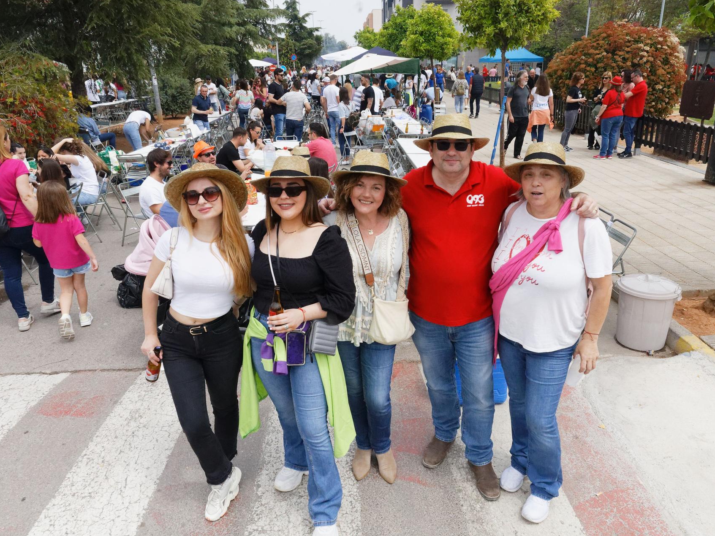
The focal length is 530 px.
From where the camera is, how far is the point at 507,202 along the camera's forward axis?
2803mm

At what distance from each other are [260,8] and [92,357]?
35.8m

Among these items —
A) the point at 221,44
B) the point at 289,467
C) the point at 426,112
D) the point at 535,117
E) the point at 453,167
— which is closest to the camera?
the point at 453,167

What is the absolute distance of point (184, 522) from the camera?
9.79ft

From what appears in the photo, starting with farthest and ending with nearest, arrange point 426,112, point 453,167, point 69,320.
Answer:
point 426,112 > point 69,320 > point 453,167

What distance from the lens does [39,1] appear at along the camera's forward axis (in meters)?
13.4

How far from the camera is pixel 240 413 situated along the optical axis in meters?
2.94

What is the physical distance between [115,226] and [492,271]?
316 inches

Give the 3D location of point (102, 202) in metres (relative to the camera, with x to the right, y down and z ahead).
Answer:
(-4.32, -1.12, 9.06)

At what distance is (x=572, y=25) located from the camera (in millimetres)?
47570

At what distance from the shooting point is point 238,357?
2.89m

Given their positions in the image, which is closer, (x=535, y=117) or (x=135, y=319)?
(x=135, y=319)

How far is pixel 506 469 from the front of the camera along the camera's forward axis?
314 cm

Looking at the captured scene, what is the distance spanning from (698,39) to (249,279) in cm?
4900

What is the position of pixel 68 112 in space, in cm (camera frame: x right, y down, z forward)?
(-569, -306, 1055)

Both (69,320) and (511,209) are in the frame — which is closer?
(511,209)

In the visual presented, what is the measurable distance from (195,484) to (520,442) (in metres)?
1.98

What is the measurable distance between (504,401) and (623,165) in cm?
1005

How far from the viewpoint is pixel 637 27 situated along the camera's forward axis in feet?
48.2

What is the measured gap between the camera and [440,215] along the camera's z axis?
272cm

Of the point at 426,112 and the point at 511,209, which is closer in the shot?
the point at 511,209

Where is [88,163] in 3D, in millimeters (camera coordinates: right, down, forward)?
(-4137, -1618, 8227)

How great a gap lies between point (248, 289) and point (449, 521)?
5.52ft
